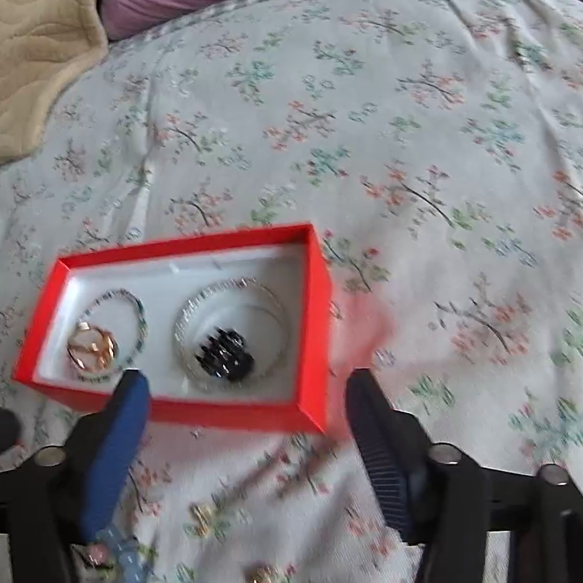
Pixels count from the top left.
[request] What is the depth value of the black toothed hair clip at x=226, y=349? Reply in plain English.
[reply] The black toothed hair clip at x=226, y=349 appears at a camera distance of 18.2cm.
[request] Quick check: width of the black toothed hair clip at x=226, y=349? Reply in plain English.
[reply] The estimated width of the black toothed hair clip at x=226, y=349 is 2.6cm.
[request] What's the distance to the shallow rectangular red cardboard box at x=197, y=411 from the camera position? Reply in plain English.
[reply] The photo places the shallow rectangular red cardboard box at x=197, y=411 at a depth of 17.7cm.
